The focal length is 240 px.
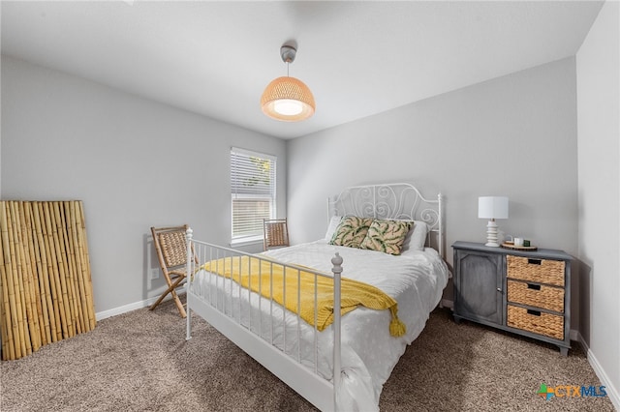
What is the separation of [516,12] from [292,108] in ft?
5.35

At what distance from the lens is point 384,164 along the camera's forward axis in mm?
3295

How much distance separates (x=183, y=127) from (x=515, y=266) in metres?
3.89

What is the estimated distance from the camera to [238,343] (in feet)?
5.37

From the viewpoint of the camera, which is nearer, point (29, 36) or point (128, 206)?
point (29, 36)

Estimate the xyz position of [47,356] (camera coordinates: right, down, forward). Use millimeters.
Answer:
(-2067, 1188, 1918)

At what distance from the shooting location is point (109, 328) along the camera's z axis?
7.67 ft

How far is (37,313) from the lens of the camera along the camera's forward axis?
6.66ft

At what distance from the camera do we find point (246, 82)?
250 centimetres

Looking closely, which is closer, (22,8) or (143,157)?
(22,8)

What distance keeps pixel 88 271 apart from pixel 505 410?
3.43m

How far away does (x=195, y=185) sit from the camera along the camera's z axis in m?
3.26

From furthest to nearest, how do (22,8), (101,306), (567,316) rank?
(101,306) → (567,316) → (22,8)

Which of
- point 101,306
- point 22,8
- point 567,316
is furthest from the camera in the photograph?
point 101,306

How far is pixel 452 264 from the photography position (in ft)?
8.41

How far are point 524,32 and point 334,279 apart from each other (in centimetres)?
232

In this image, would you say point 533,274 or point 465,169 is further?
point 465,169

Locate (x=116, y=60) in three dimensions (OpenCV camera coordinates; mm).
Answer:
(-1680, -1267, 2113)

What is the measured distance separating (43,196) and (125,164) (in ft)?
2.34

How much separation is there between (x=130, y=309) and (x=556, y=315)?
158 inches

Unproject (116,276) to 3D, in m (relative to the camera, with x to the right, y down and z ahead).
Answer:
(-2.08, 0.76, 2.62)

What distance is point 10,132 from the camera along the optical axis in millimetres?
2055

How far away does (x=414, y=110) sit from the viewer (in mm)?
3012
